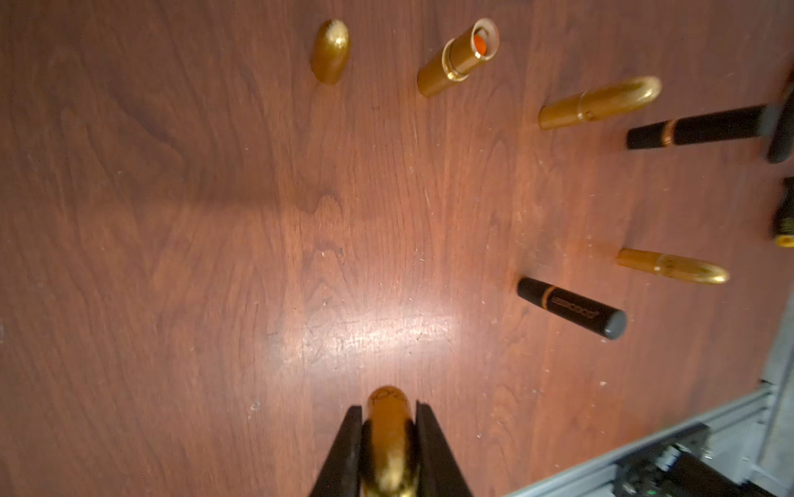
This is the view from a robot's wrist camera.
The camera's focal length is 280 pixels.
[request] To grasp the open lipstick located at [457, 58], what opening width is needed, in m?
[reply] Somewhere near 0.021 m.
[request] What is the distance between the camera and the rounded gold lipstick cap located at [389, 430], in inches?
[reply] Approximately 3.0 in.
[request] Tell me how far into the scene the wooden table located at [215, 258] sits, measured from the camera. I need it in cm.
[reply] About 16.9 cm from the camera.
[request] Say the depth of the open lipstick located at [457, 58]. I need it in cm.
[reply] Somewhere near 14.8 cm.
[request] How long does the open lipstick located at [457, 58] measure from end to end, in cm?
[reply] 5.5 cm or so.
